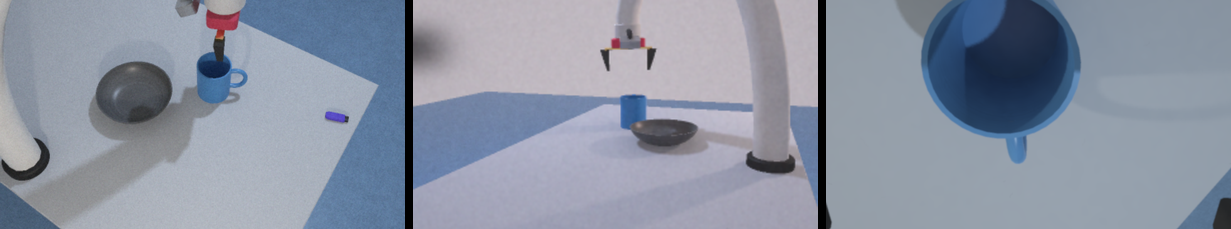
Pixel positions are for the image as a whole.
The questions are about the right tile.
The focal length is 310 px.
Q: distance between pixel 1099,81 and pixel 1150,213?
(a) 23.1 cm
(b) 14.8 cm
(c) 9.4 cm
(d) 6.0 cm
b
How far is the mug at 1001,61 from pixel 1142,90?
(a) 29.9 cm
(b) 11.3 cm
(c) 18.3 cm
b
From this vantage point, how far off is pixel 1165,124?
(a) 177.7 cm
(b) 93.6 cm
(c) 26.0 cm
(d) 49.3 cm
c
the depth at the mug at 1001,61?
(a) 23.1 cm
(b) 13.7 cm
a
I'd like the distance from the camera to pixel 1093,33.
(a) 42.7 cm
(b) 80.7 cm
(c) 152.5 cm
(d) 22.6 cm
d
